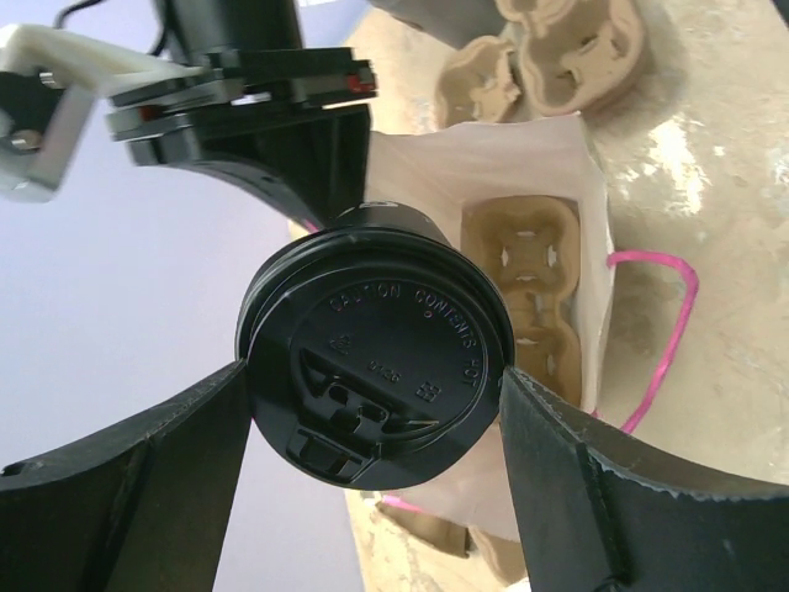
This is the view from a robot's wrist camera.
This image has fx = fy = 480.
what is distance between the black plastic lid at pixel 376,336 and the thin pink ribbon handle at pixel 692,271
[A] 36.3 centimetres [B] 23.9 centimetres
A

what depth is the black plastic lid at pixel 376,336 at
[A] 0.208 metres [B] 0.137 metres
B

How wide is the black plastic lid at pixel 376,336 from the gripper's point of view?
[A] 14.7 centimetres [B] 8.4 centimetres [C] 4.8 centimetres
B

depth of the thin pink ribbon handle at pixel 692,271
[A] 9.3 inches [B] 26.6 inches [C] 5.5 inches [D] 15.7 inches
D

